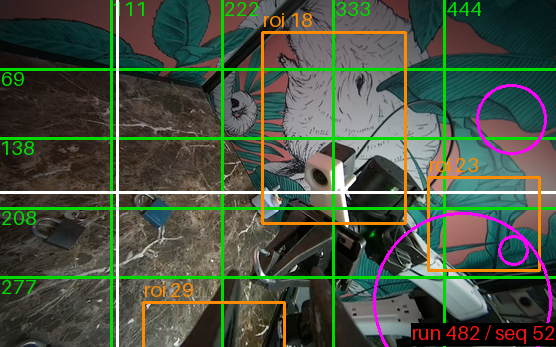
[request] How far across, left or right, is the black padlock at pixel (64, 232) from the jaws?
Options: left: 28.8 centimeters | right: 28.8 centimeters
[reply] left: 28.8 centimeters
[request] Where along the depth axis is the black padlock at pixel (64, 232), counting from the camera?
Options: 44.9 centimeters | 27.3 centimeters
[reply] 27.3 centimeters
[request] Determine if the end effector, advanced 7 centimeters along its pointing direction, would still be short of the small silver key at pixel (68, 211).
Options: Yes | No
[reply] Yes
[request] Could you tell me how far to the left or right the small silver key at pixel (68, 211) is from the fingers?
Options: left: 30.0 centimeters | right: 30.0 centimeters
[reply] left: 30.0 centimeters
